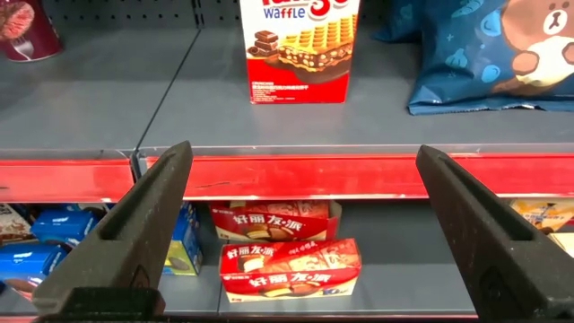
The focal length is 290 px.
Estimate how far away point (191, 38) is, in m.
0.446
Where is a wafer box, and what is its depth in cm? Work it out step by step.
Location: (300, 49)
Opposite edges: (246, 52), (352, 52)
Span in pixels = 352 - 246 = 106 px
Physical span ~ 10.4 cm
Distance = focal length * physical span / span in pixels = 290 * 10.4 / 106 = 28.5 cm
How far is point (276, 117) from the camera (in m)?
0.300
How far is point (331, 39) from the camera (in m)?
0.277
